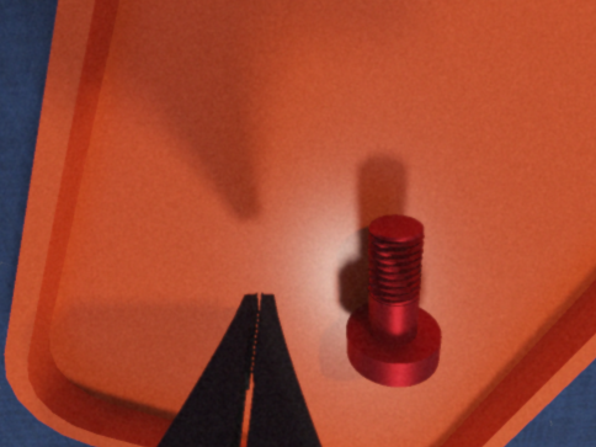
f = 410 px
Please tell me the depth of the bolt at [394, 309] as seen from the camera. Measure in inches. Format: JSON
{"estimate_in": 4.7}
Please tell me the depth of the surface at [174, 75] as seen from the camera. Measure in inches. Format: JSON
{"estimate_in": 4.4}
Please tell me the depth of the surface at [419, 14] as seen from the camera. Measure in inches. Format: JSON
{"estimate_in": 4.2}
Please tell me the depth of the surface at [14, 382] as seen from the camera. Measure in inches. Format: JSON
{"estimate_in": 5.7}
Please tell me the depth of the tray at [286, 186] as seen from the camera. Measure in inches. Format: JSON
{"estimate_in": 5.0}
